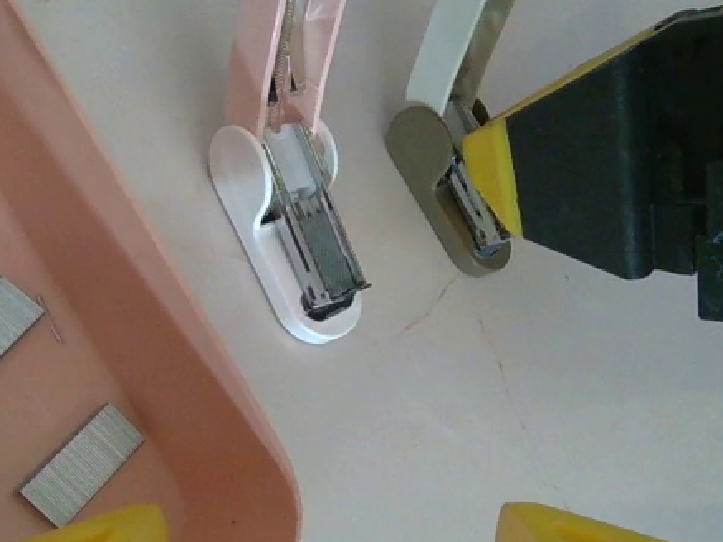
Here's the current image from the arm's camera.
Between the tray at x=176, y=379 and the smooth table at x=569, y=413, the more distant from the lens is the smooth table.
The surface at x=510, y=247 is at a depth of 0.246 m.
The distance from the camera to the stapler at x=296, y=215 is 0.179 m.
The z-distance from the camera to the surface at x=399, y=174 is 0.235 m.
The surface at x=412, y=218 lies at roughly 0.233 m from the camera.
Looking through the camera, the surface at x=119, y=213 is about 0.128 m away.
